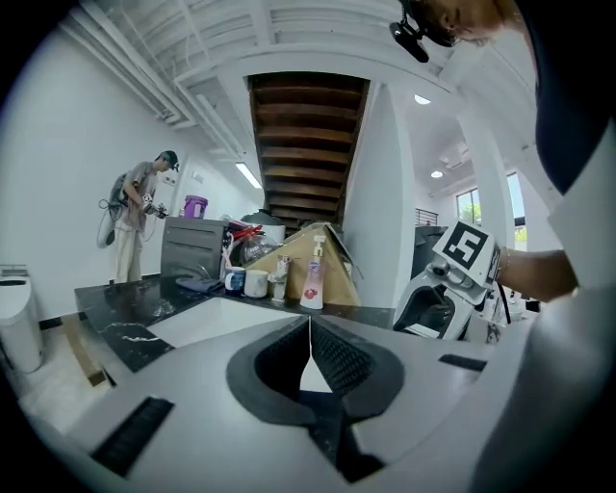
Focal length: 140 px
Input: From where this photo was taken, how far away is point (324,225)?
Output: 0.52 m
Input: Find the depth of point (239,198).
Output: 3.45 m
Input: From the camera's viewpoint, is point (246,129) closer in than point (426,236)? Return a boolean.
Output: False
